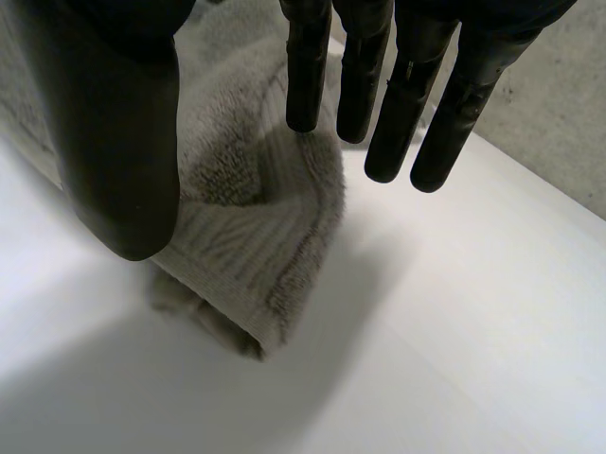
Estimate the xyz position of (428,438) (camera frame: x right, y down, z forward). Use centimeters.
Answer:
(4.6, 7.6, 13.1)

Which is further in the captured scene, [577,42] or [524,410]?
[577,42]

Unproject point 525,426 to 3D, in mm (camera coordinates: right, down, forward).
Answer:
(95, 86, 156)

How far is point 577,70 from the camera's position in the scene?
51.9 centimetres

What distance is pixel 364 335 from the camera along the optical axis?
0.509 feet

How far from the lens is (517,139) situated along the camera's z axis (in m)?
0.58

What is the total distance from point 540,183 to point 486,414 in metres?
0.51

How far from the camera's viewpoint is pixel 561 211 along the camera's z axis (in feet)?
1.55

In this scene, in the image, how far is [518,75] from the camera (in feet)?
1.83

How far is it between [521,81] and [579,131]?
0.11m

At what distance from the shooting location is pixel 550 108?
0.55 meters

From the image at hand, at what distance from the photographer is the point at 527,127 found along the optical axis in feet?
1.87

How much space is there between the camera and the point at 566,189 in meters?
0.57

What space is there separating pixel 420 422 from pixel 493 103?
585 millimetres

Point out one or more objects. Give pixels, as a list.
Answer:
- towel (246,217)

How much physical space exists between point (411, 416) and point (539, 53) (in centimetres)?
59.7
